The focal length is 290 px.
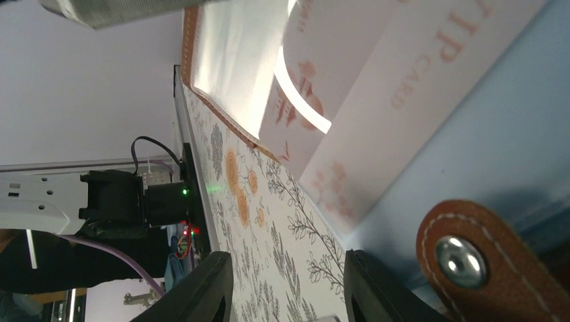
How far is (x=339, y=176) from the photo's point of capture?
10.4 cm

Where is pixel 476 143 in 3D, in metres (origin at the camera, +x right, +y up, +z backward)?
(0.043, 0.005, -0.064)

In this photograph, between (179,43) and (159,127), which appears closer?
(179,43)

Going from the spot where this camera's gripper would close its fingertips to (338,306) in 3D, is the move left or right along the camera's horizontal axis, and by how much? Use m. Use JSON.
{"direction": "right", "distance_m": 0.020}

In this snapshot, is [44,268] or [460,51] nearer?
[460,51]

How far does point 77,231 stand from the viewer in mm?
355

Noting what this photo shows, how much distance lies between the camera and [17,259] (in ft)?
2.876

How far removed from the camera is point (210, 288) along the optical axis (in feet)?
0.237

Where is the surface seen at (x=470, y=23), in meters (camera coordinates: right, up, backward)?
(0.040, 0.030, -0.062)

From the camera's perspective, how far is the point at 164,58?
58.5 centimetres

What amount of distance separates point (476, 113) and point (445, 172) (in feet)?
0.052

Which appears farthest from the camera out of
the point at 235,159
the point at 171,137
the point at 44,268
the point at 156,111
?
the point at 44,268

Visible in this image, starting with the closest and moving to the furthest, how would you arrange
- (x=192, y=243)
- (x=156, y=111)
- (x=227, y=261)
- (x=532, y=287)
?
(x=532, y=287) < (x=227, y=261) < (x=192, y=243) < (x=156, y=111)

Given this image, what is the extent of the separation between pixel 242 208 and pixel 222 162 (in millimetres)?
72

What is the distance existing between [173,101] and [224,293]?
66.3 centimetres

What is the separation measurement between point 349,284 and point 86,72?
25.50 inches

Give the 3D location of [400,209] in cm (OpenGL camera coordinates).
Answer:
(3.3, -1.3, -8.3)

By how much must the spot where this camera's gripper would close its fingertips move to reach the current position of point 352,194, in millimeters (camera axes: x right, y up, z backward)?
(21, 23, -5)

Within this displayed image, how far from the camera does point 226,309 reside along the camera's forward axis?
0.285 feet

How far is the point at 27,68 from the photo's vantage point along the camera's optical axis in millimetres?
509

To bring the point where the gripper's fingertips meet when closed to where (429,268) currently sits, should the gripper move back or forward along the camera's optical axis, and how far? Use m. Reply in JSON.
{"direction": "back", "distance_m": 0.036}

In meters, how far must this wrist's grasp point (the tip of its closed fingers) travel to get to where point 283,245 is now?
0.075

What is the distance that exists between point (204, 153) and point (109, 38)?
1.100 ft

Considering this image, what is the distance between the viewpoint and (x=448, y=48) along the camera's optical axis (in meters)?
0.066

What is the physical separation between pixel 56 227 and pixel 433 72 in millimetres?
417

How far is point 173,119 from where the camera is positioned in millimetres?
702

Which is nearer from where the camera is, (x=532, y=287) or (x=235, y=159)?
(x=532, y=287)
